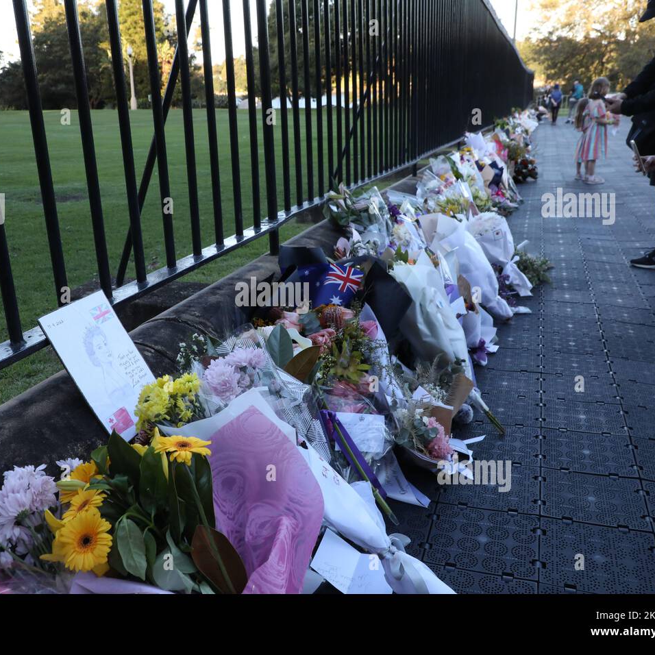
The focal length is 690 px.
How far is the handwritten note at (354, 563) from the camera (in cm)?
198.2
